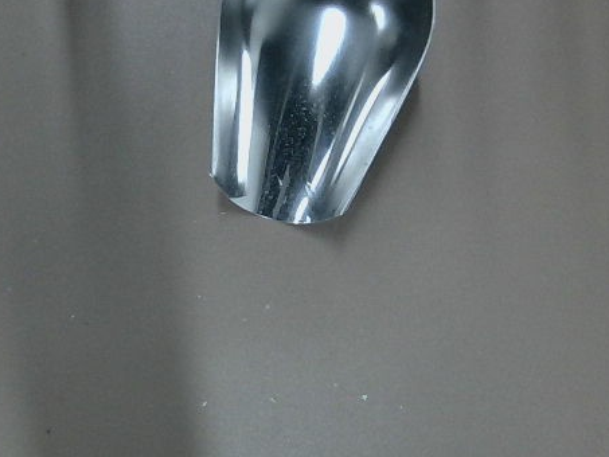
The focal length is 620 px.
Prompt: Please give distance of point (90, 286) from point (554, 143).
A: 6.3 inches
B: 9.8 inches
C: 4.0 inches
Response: B

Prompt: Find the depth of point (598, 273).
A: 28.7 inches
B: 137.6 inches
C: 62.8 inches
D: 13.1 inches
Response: D

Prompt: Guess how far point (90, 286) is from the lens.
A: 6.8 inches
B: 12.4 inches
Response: B

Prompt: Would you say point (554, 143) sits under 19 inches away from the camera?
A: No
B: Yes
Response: B

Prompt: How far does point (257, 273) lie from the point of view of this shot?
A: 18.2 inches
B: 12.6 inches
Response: B

